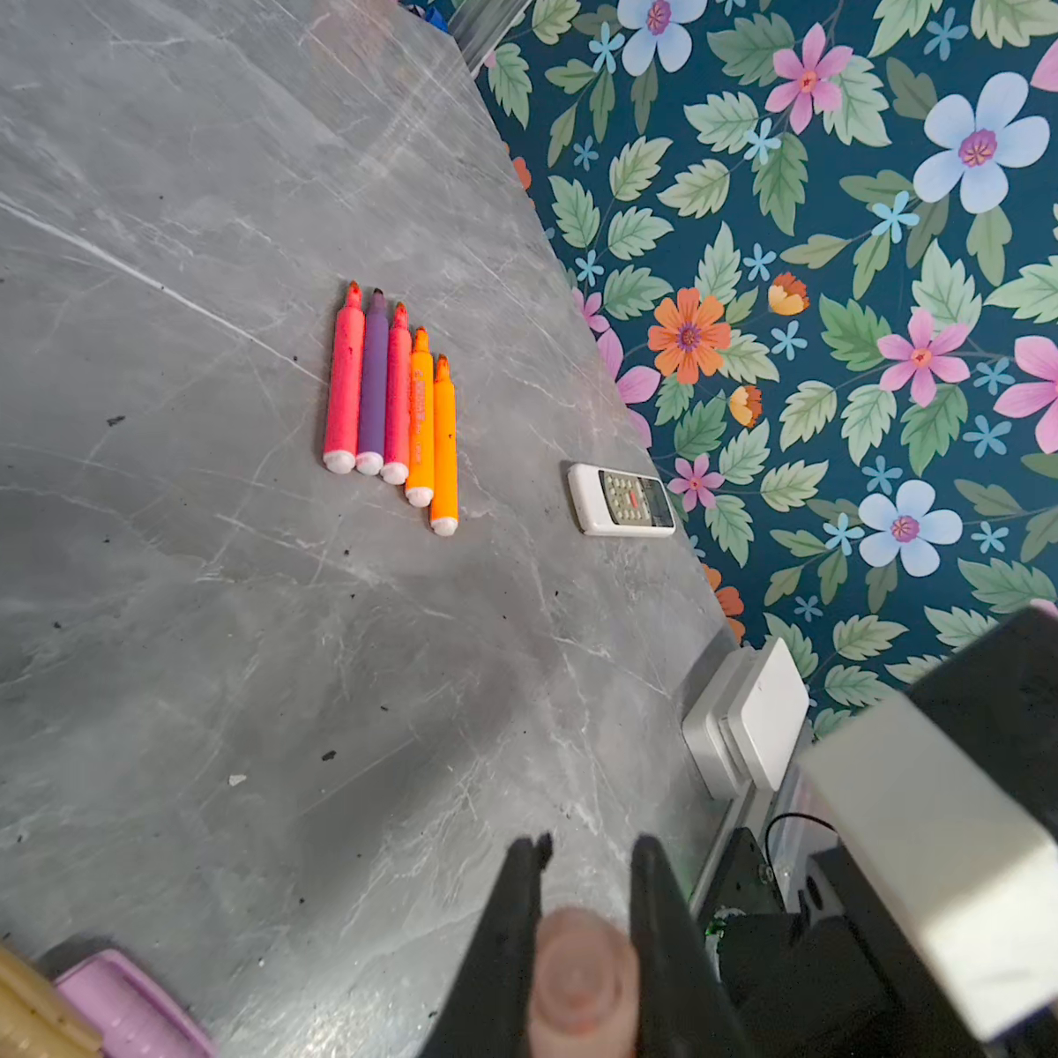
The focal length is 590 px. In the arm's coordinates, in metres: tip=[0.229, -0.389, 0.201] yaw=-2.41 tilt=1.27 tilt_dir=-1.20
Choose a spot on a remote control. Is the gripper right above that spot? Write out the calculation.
Remote control: pixel (622, 500)
Going straight down, the gripper lands at: (171, 939)
Error right in the picture ≈ 0.222 m
Error up in the picture ≈ 0.302 m
Picture right, in the arm's axes = (cos(yaw), sin(yaw)) = (cos(-2.41), sin(-2.41)) = (-0.744, -0.668)
Picture up, in the arm's axes = (-sin(yaw), cos(yaw)) = (0.668, -0.744)
Move = error right × picture right + error up × picture up = 0.222 × (-0.744, -0.668) + 0.302 × (0.668, -0.744) = (0.037, -0.373) m
New position = tip + move = (0.229, -0.389) + (0.037, -0.373) = (0.266, -0.762) m
Distance to move = √(0.037² + (-0.373)²) = 0.375 m
Lined up (within 0.02 m)? 0.375 ≥ 0.02, so no
